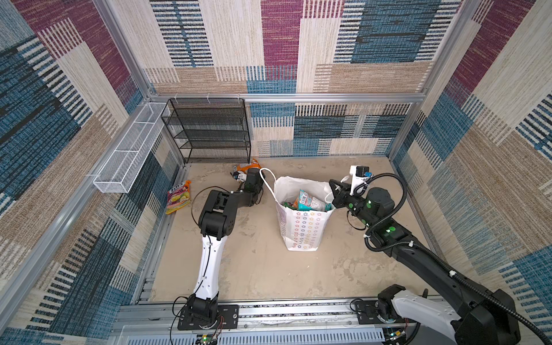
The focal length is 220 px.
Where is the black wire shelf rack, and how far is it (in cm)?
(205, 130), 113.2 cm
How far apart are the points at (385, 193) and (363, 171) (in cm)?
9.3
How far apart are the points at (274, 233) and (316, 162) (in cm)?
50.7
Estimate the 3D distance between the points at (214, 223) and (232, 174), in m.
0.441
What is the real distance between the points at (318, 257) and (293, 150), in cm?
61.4
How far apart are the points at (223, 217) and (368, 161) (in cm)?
93.5
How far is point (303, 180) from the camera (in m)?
0.811
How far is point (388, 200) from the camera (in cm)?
56.7
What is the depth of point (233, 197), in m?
0.663
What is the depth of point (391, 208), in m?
0.565
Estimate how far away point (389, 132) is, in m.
1.177
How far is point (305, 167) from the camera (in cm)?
119.9
